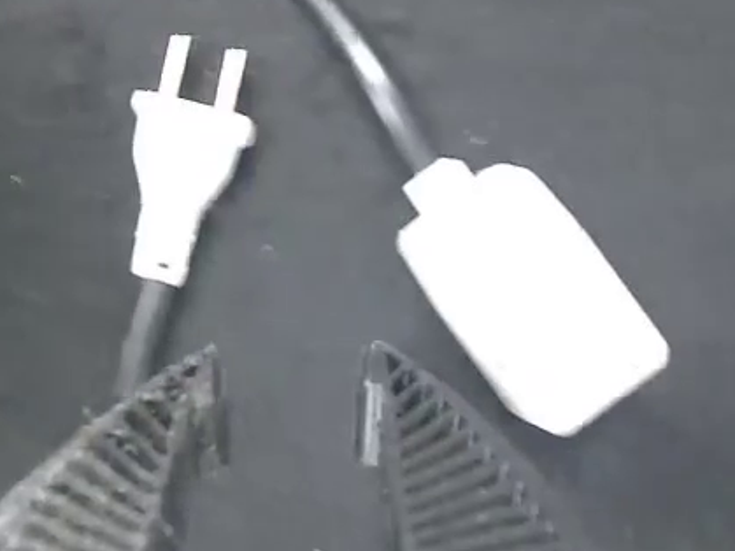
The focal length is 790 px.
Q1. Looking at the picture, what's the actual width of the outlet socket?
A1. Looks like 3.2cm.

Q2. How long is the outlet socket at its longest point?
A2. 5.9cm or so.

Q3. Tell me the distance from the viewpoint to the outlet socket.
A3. Depth: 15.3cm.

